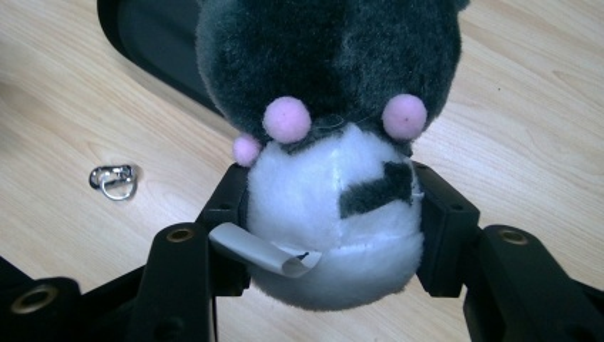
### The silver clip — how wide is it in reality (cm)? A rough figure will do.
My estimate is 4 cm.

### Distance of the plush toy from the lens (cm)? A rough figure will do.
The plush toy sits about 7 cm away.

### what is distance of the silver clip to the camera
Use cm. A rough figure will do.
Somewhere near 30 cm.

